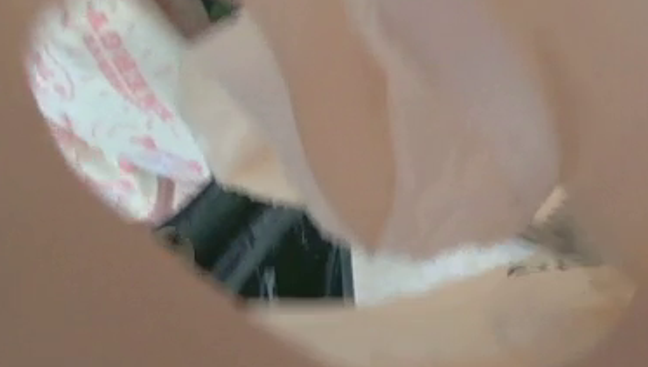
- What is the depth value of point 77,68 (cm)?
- 42.1 centimetres
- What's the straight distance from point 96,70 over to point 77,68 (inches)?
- 0.4 inches
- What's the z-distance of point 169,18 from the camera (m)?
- 0.418 metres
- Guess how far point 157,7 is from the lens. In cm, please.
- 41.5 centimetres
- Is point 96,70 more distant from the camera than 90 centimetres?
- No
